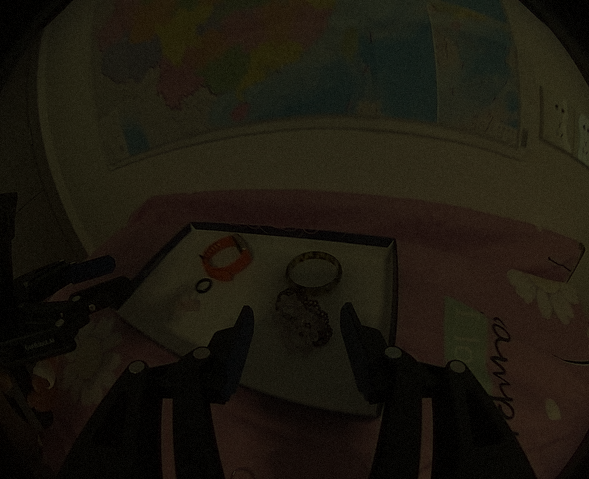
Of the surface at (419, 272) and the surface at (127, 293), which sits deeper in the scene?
The surface at (419, 272).
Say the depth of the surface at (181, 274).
28.2 centimeters.
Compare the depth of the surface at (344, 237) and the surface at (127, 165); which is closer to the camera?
The surface at (344, 237).
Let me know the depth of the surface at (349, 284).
23.6 centimeters.
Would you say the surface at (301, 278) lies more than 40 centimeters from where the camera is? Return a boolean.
False
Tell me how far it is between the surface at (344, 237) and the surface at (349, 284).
5.8 centimeters.
